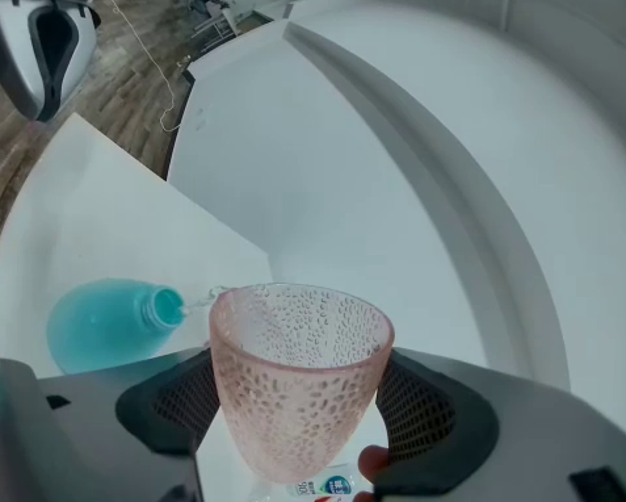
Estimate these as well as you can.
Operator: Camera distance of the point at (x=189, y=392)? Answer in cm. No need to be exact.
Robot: 6 centimetres
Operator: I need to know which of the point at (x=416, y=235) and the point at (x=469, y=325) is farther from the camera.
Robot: the point at (x=416, y=235)
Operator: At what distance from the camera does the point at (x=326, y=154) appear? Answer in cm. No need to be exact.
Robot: 84 centimetres
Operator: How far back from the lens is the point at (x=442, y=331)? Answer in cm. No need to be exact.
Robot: 50 centimetres
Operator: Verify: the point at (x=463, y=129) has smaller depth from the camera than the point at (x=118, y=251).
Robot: no
